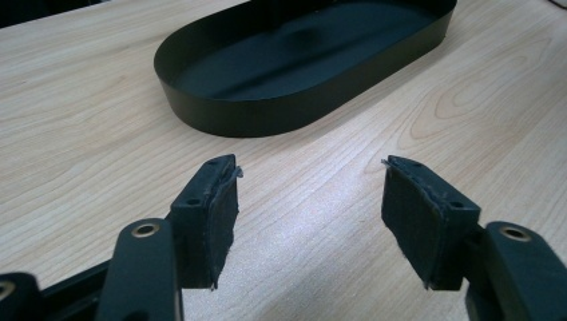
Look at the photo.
Point (372, 236) has a depth from the camera of 14.3 centimeters.
Between point (324, 38) and point (359, 64), the more distant from the lens is point (324, 38).
Weighing point (206, 278) against point (355, 46) for camera distance, the nearer is point (206, 278).
